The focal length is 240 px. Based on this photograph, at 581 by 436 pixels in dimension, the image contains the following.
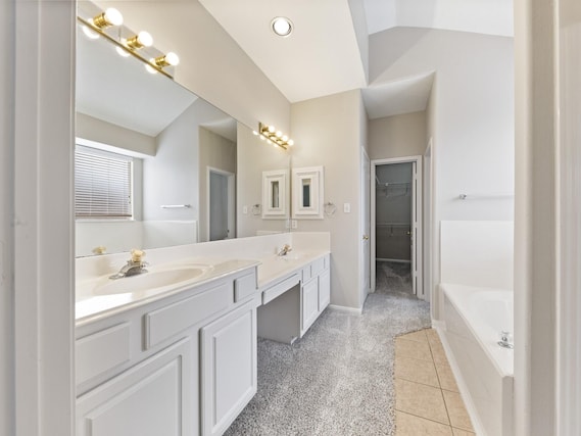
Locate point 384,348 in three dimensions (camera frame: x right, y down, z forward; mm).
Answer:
(803, 1106, 1992)

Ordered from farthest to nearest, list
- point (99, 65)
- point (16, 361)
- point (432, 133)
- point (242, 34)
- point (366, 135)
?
point (366, 135)
point (432, 133)
point (242, 34)
point (99, 65)
point (16, 361)

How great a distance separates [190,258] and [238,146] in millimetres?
1046

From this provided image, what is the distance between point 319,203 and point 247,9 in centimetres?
185

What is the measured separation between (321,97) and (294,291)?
2.24 m

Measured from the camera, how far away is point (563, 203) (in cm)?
71

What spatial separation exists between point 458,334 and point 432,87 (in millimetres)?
2529

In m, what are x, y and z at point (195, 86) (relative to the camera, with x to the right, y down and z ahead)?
(-0.64, -0.90, 1.68)

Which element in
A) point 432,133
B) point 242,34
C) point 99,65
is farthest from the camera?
point 432,133

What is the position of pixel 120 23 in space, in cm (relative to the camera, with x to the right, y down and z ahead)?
(-80, -93, 120)

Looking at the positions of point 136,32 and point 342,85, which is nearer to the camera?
point 136,32

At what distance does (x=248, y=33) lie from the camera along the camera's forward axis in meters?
1.98

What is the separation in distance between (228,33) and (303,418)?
108 inches

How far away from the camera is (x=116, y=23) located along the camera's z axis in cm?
117

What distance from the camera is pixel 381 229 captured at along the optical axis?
5.74 meters

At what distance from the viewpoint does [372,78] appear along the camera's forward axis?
2.69m

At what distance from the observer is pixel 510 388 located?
90 cm

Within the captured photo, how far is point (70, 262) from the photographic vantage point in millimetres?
472

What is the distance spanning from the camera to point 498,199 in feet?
7.11

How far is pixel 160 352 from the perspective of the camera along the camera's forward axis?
0.89 meters

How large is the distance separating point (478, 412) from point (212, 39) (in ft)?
9.55

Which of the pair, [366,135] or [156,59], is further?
[366,135]
